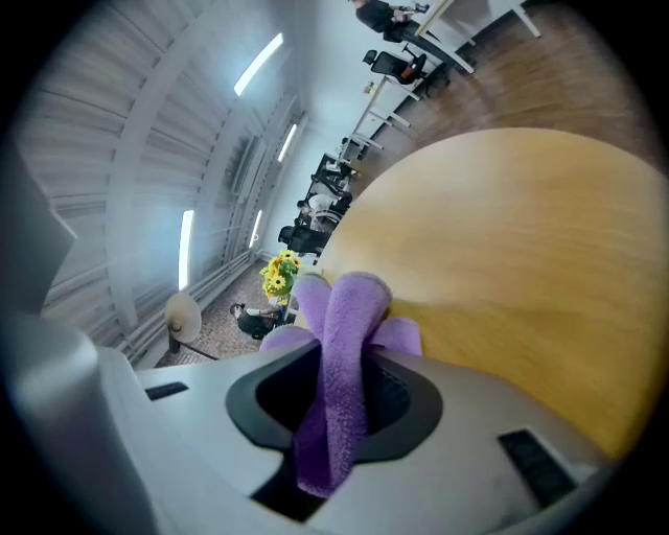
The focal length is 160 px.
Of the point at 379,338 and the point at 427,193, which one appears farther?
the point at 427,193

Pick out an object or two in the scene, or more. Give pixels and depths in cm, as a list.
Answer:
- purple cloth (340,333): 8.3 cm

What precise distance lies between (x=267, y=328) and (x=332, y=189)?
2757 mm

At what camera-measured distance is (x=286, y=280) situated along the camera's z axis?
0.451 metres

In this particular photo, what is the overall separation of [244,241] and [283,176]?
2.408 metres

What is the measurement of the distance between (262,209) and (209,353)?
4.105 meters

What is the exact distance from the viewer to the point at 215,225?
3.094 m

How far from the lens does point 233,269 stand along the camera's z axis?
4.320 metres

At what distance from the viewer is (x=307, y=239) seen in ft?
6.827

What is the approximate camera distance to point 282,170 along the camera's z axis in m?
4.229

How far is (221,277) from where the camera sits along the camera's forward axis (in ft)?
11.980

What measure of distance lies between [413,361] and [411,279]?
0.080 m

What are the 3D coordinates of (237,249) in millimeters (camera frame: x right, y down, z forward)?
(-3062, -481, 4486)

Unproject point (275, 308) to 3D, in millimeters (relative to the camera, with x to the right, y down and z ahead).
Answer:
(-1156, 846, 2867)

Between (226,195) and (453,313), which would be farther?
(226,195)

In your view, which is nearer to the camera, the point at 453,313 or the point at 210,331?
the point at 453,313

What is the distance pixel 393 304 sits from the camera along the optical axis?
0.146 meters

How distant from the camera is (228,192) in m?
3.097
